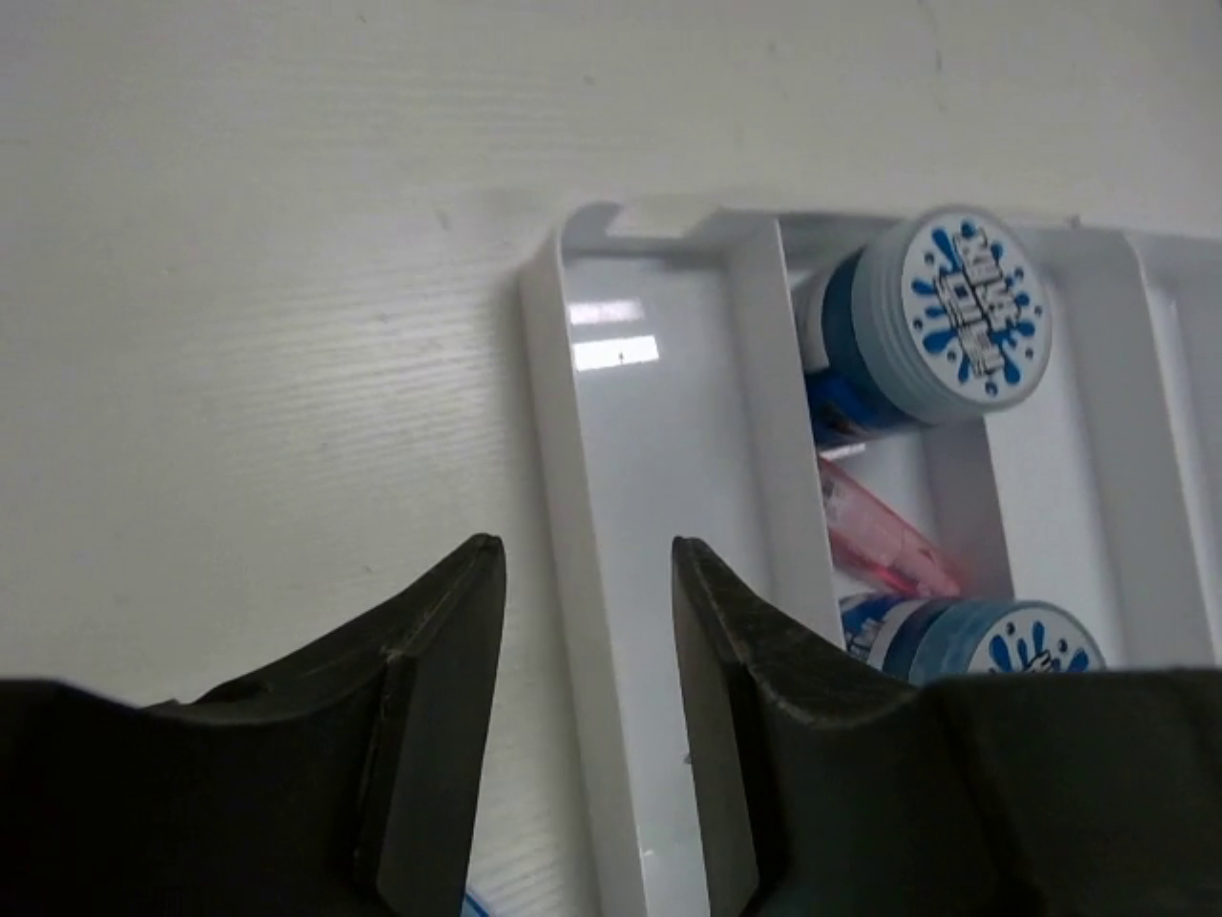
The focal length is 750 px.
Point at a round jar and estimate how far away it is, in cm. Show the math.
Pixel: (927, 329)
Opposite edges: (801, 345), (1046, 295)
Apparent span = √((1046 - 801)² + (345 - 295)²) = 250 px
Actual span ≈ 7.6 cm
Depth = focal length × actual span / apparent span = 750 × 7.6 / 250 = 22.8 cm
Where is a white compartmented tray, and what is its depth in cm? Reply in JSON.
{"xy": [1075, 497], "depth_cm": 33.3}
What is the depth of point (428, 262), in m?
0.232
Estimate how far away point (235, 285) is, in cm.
20.9
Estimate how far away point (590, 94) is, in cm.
26.4
